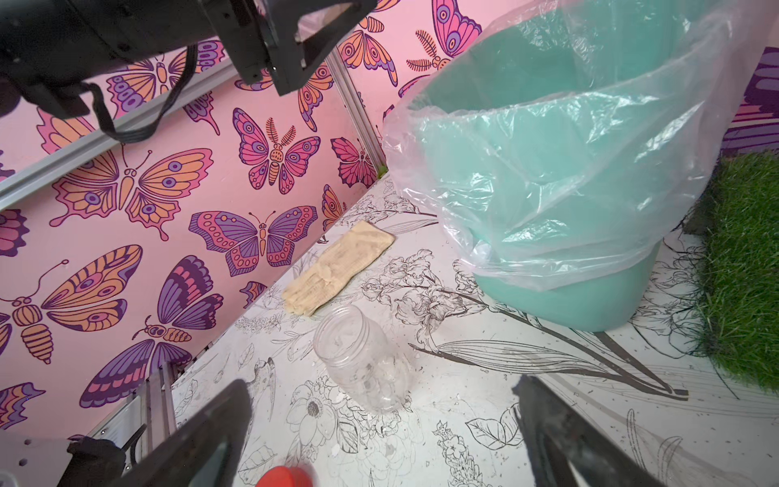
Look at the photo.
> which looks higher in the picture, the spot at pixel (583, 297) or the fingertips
In the picture, the spot at pixel (583, 297) appears higher than the fingertips.
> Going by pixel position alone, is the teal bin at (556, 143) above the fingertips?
Yes.
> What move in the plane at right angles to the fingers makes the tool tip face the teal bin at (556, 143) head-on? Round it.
11 cm to the right and 6 cm up to line up with the teal bin at (556, 143).
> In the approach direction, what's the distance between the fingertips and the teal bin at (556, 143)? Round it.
That'd be 11 cm.
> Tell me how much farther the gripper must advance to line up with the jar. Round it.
Looks like 14 cm.
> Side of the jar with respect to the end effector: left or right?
Confirmed: left.
